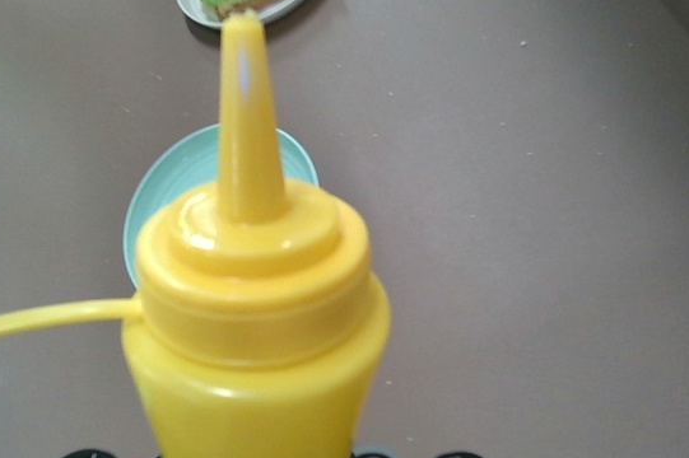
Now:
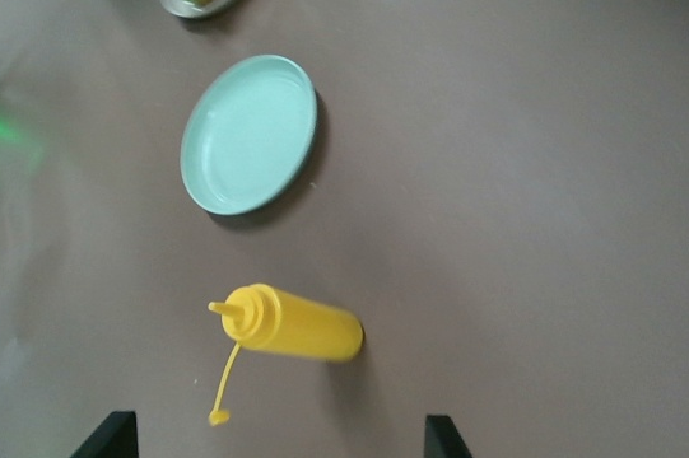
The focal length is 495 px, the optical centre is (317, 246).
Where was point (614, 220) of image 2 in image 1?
out of view
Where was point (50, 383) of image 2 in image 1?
out of view
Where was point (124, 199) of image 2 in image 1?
[44, 208]
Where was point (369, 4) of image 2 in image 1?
[419, 120]
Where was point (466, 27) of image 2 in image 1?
[523, 213]
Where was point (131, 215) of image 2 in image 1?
[46, 236]
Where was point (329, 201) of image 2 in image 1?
hidden
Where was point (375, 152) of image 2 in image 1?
hidden
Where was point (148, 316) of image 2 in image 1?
[25, 379]
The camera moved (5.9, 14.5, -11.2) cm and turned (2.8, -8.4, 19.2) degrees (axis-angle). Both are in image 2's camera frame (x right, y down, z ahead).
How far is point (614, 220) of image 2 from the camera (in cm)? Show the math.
Match in image 1: out of view, so can't triangulate
Depth ≈ 37.1 cm
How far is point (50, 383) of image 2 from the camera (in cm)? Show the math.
Match in image 1: out of view, so can't triangulate
Depth ≈ 69.7 cm
